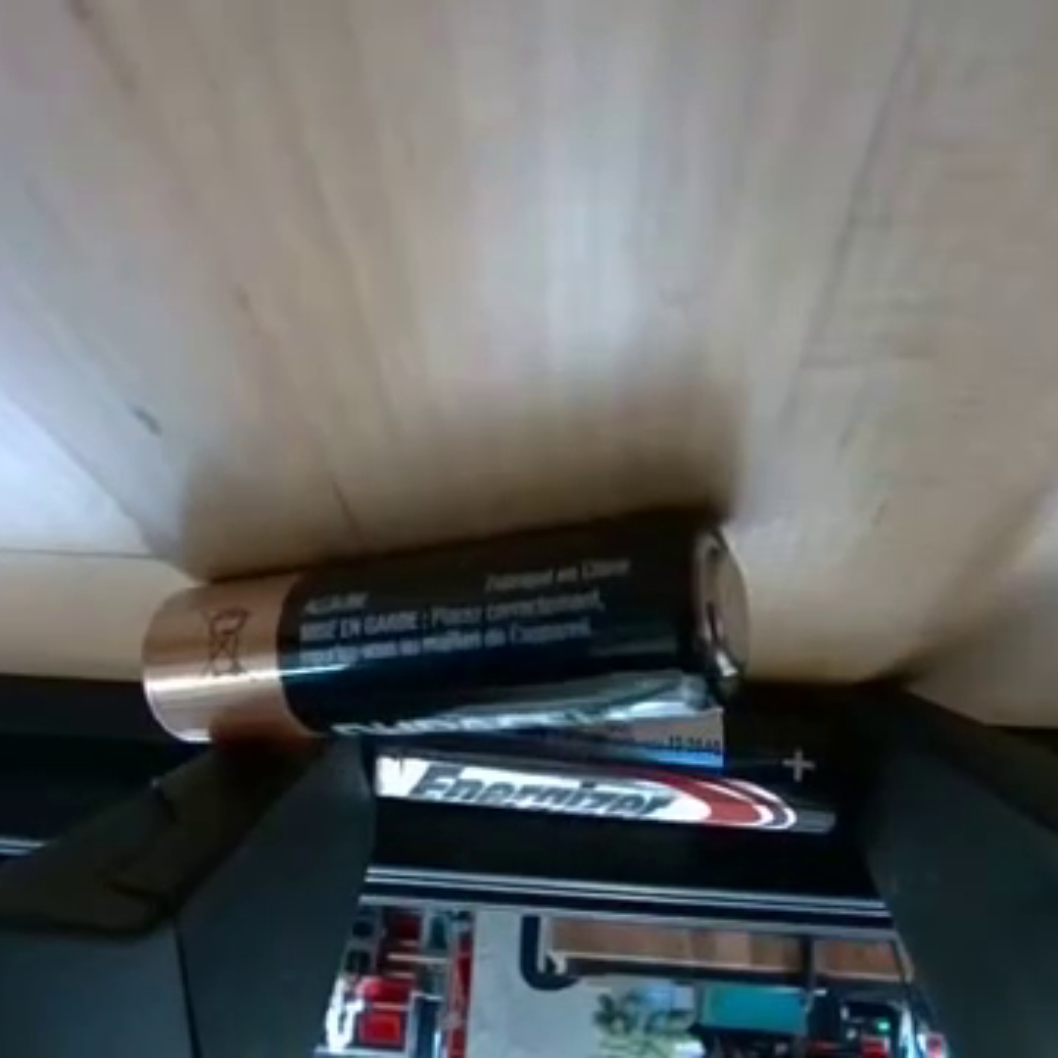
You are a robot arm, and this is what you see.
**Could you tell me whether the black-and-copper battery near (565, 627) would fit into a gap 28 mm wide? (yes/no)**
yes

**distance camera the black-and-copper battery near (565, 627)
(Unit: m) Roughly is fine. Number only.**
0.06

